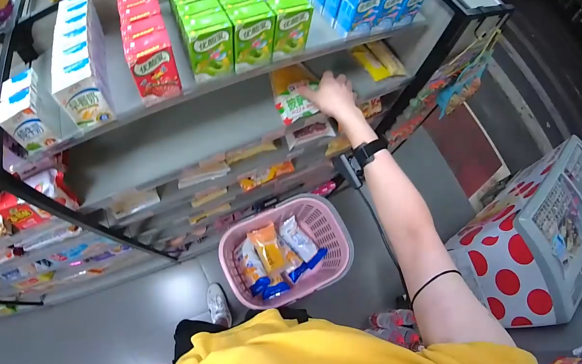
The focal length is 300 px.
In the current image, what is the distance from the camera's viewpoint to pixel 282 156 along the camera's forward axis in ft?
2.80

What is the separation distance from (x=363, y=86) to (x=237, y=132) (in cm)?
34.0

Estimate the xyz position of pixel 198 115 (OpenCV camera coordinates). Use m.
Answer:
(-0.207, -0.147, 0.634)

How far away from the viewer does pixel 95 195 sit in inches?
20.73

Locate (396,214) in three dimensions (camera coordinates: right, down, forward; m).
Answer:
(0.174, 0.056, 0.470)

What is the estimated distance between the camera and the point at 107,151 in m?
0.55

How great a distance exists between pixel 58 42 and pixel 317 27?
0.50 meters

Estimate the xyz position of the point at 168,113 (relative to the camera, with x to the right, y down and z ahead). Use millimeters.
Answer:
(-269, -148, 603)

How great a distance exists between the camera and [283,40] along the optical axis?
44.2 cm

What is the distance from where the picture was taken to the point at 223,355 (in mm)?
446

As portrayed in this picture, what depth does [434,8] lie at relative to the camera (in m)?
0.60

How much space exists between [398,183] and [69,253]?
0.91m

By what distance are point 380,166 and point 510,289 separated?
1493mm

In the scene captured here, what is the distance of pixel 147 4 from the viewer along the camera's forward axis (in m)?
0.36

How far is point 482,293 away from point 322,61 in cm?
170.3

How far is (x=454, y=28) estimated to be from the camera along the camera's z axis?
569 mm

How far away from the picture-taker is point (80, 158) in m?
0.53
